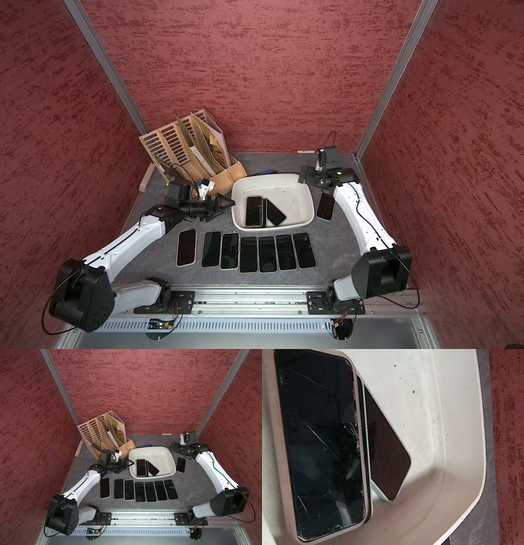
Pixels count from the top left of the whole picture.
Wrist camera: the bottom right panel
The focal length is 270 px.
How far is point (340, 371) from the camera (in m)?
0.245
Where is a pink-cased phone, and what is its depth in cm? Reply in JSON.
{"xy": [320, 442], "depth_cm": 23.2}
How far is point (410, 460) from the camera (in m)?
0.374
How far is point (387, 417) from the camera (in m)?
0.346
